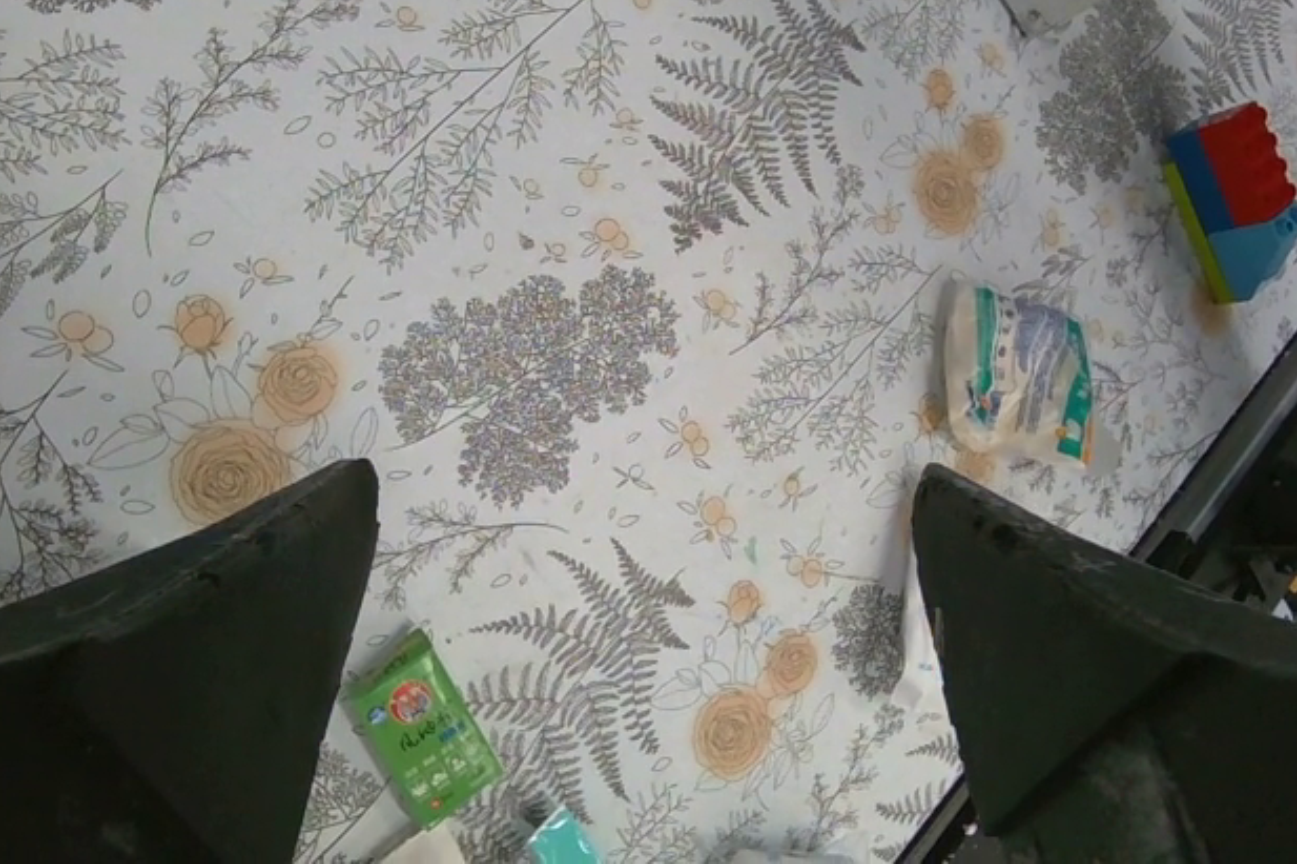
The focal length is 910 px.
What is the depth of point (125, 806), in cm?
7.9
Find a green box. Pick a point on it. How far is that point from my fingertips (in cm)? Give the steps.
Where the fingertips would meet: pixel (636, 483), depth ≈ 14.9 cm
Green box: pixel (425, 736), depth ≈ 33.0 cm
Forward = object depth − fingertip depth = 33.0 − 14.9 = 18.1 cm
Right of the fingertips ≈ -8.0 cm
Down from the fingertips ≈ 11.6 cm
Straight-line distance = √(forward² + right² + down²) = √(18.1² + (-8.0)² + 11.6²) = 22.9 cm
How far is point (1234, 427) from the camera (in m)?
0.567
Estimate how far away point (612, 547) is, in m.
0.384
